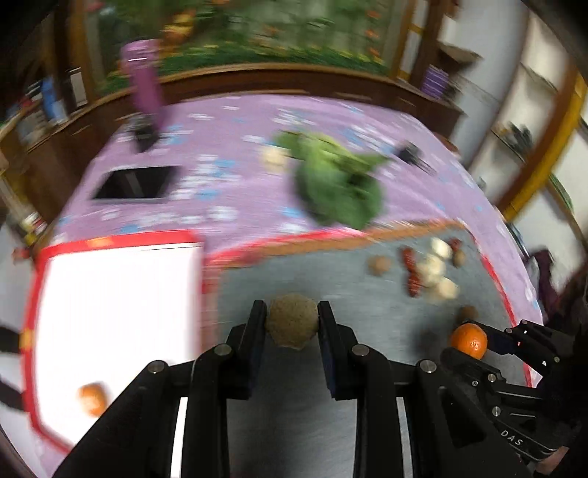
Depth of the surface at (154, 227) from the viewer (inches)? The surface at (154, 227) sits about 9.6 inches away.
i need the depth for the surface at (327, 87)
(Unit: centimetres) The surface at (327, 87) sits about 100.6 centimetres away.
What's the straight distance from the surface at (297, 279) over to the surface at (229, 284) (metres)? Somewhere around 0.064 metres.
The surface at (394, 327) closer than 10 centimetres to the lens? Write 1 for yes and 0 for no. 0
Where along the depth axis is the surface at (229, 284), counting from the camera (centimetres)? 20.6 centimetres from the camera.
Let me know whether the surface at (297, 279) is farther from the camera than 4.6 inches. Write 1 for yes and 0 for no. 1
